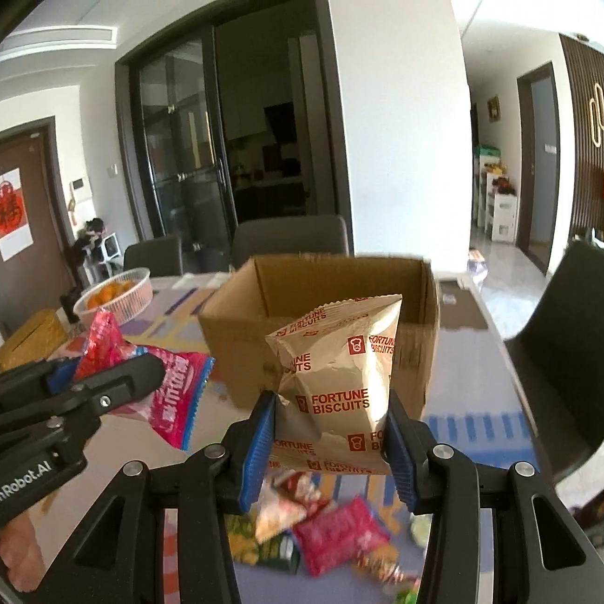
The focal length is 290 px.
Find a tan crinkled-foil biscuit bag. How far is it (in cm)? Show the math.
Location: (335, 355)
Edges: (282, 378), (388, 385)
Span in pixels = √((388 - 282)² + (385 - 378)²) = 106 px
True span ≈ 4.0 cm
Depth = focal length · true span / span in pixels = 290 · 4.0 / 106 = 10.9 cm
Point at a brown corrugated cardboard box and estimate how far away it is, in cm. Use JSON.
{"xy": [273, 290], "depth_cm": 40.1}
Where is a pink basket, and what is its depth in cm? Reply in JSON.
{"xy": [128, 305], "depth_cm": 58.9}
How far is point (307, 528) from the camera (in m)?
0.200
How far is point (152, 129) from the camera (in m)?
1.356
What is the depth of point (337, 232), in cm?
78.3
